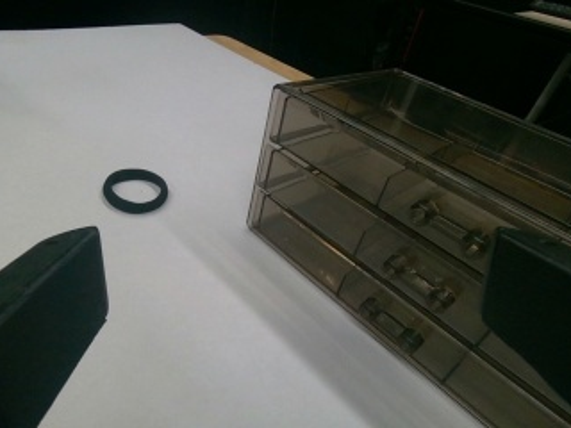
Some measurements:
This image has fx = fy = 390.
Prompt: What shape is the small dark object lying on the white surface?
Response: A round ring.

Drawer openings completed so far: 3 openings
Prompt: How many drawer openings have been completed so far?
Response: 3 openings.

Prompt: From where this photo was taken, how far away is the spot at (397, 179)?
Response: approximately 188 mm

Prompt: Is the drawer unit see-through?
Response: Yes, it is made of a tinted see-through material.

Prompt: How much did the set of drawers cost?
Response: The photo can't show that.

